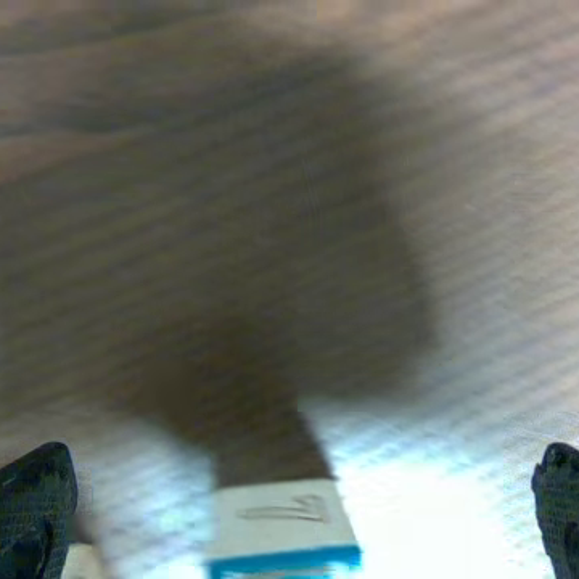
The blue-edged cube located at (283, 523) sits 2 centimeters from the gripper's fingertips.
